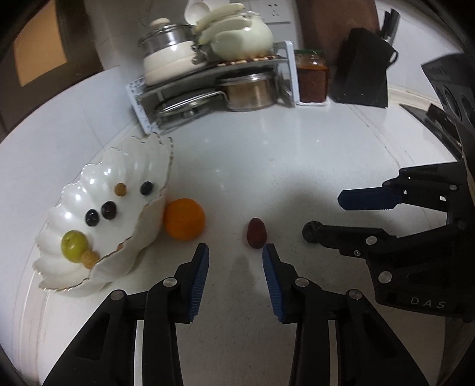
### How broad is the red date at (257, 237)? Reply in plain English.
2.0 cm or so.

